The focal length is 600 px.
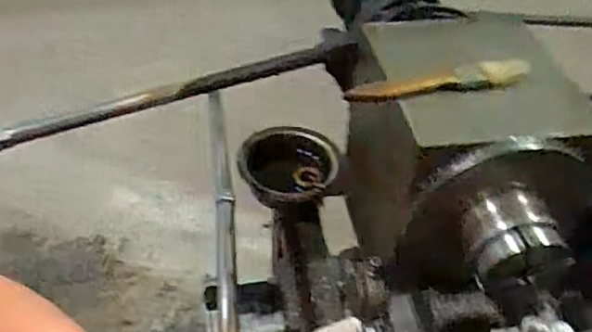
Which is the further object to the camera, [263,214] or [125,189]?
[125,189]

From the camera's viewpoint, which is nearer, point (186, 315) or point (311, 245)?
point (311, 245)

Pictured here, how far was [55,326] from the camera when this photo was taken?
346 mm

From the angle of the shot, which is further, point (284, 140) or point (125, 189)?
point (125, 189)

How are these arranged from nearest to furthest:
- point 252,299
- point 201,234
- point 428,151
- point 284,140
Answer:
1. point 428,151
2. point 252,299
3. point 284,140
4. point 201,234

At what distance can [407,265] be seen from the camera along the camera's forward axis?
562mm

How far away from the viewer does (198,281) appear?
1.553 metres

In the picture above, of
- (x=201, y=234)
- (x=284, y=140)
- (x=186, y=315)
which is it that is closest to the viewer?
(x=284, y=140)

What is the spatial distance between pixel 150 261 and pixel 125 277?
0.079 m

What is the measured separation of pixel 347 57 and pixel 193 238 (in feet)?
3.638

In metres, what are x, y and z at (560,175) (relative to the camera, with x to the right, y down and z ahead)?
(0.296, 0.011, 0.667)

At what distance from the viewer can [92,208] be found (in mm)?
1767

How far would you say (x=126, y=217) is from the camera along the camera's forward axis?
5.779 ft

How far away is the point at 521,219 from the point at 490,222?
0.022 m

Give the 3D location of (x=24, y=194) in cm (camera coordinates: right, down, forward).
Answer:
(-79.9, 8.3, 175.7)

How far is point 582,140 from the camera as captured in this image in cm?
43.9

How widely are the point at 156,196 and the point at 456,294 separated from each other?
4.410ft

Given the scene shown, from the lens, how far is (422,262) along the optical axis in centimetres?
55.6

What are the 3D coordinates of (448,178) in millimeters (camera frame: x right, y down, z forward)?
(113, 9, 441)

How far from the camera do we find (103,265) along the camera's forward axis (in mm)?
1571

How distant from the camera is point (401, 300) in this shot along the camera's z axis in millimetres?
530

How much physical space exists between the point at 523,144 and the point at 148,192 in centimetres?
149.6

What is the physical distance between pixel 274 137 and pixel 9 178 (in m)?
1.264
